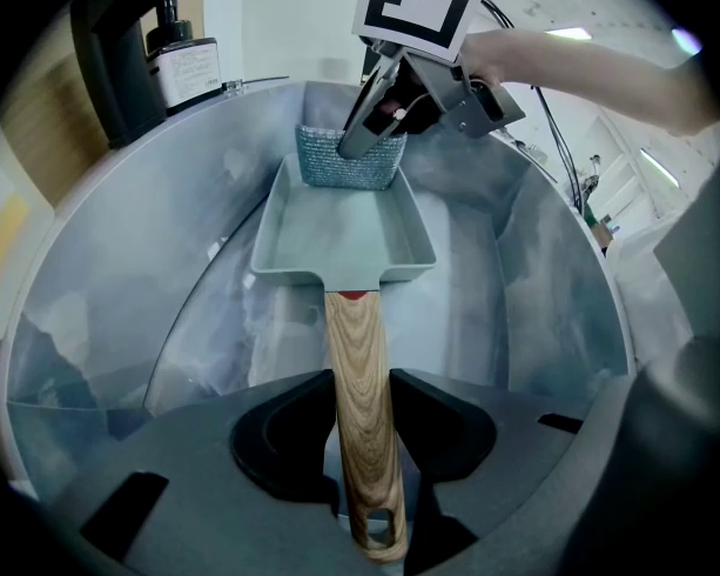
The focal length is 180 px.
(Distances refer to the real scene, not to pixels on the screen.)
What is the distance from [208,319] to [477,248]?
322 mm

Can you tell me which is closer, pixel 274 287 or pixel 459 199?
pixel 274 287

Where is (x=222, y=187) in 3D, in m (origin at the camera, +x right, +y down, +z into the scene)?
(-0.133, -0.097, 0.132)

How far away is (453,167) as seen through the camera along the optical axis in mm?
212

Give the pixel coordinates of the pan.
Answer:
[342,230]

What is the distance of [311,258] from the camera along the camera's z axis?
0.177 m

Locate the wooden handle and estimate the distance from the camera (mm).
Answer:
(357,360), 98 mm

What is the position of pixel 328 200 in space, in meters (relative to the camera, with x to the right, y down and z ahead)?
(-0.041, -0.115, 0.216)

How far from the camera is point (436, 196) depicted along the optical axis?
0.251m

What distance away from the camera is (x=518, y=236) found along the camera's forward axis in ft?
0.595

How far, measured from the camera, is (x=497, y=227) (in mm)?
228

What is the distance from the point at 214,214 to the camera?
0.136 metres

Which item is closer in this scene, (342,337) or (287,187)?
(342,337)

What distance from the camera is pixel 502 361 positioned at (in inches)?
5.93

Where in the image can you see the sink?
[119, 253]

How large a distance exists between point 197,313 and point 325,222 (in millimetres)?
168

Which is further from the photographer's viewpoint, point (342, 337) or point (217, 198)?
point (217, 198)

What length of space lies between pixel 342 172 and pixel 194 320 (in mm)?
231

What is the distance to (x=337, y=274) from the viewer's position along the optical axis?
0.129 meters

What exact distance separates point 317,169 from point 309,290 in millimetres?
148
